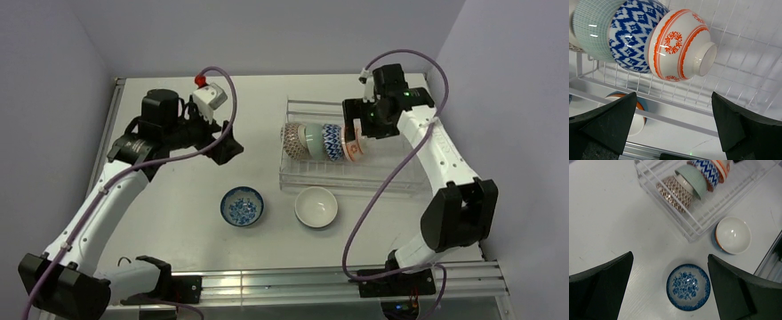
Operator: Distance of the white bowl @ (x=640, y=120) from the lens?
Robot: 13in
Operator: What distance separates the blue-white bowl @ (x=632, y=36) from the camera?
Robot: 6in
Operator: The spot at pixel (x=694, y=132) is further than the pale green bowl @ (x=592, y=29) by how much?
Robot: 8in
Operator: Compare the spot at pixel (x=608, y=126) with the spot at pixel (x=576, y=150): which one is closer to the camera?
Robot: the spot at pixel (x=576, y=150)
Operator: I need the actual distance from the blue-white bowl @ (x=632, y=36) to the pale green bowl @ (x=592, y=29), not the on-screen one.
Robot: 2in
